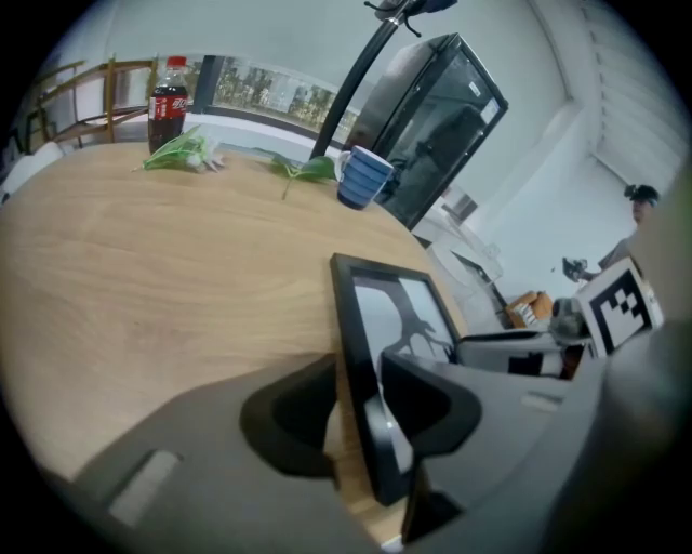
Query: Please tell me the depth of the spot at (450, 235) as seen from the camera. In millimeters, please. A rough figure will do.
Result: 1444 mm
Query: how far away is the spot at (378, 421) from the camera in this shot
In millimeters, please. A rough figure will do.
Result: 85 mm
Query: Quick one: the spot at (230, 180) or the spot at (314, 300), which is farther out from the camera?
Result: The spot at (230, 180)
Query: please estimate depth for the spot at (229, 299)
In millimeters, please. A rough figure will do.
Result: 95 mm
